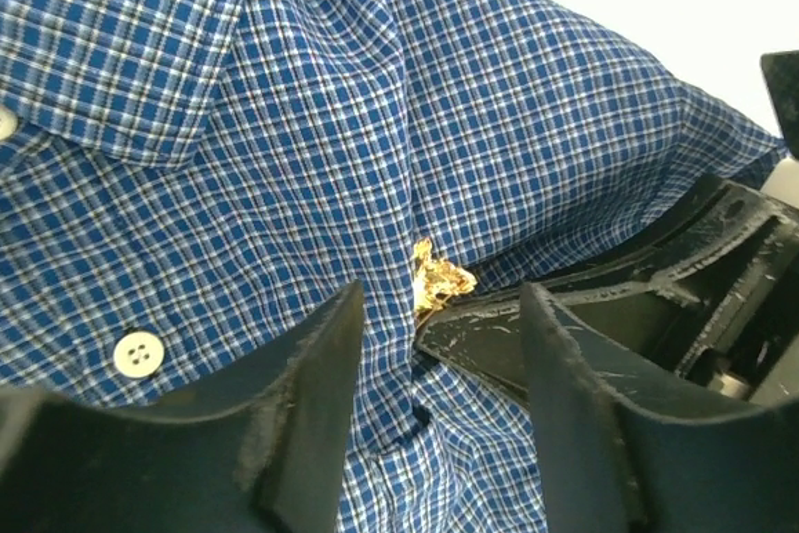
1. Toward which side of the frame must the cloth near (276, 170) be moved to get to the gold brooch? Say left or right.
right
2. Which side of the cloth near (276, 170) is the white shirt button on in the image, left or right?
left
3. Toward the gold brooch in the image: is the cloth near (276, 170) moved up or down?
down
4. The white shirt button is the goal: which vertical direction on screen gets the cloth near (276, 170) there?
down
